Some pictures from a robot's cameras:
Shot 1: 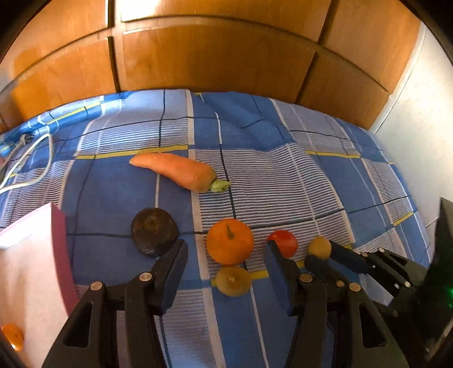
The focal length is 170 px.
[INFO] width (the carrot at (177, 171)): 3 cm.
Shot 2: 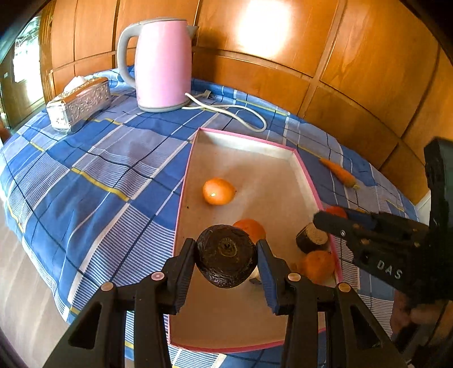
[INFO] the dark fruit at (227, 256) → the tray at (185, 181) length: 12 cm.
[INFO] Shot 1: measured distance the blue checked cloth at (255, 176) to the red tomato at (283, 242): 9 cm.
